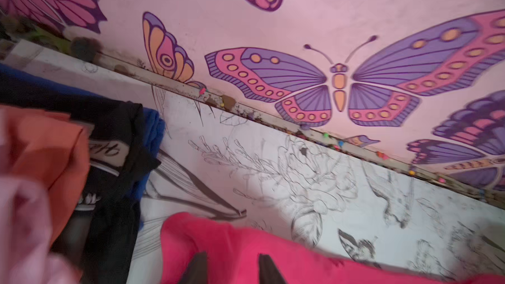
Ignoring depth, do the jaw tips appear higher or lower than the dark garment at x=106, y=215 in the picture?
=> lower
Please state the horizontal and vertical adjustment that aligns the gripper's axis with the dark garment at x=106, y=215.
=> 12.2 centimetres to the left; 4.1 centimetres down
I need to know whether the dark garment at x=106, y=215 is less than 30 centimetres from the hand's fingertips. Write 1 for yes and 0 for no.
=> 1
